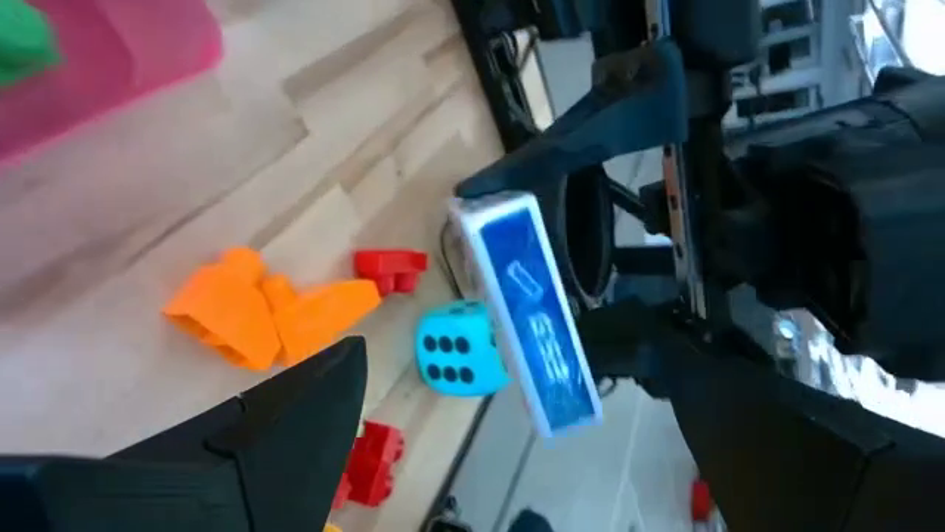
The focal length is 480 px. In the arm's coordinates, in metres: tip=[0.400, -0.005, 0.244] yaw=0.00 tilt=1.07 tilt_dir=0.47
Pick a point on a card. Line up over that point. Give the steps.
Card: at (527, 337)
Going straight down, the gripper lands at: (76, 324)
Error right in the image ≈ 0.015 m
Error up in the image ≈ 0.003 m
Image right, in the arm's axes = (cos(yaw), sin(yaw)) = (cos(0.00), sin(0.00)) = (1.000, 0.000)
Image up, in the arm's axes = (-sin(yaw), cos(yaw)) = (0.000, 1.000)
Move = error right × image right + error up × image up = 0.015 × (1.000, 0.000) + 0.003 × (0.000, 1.000) = (0.015, 0.003) m
New position = tip + move = (0.400, -0.005) + (0.015, 0.003) = (0.415, -0.002) m
Distance to move = √(0.015² + 0.003²) = 0.015 m
Lined up before moving (within 0.02 m)? 0.015 < 0.02, so yes
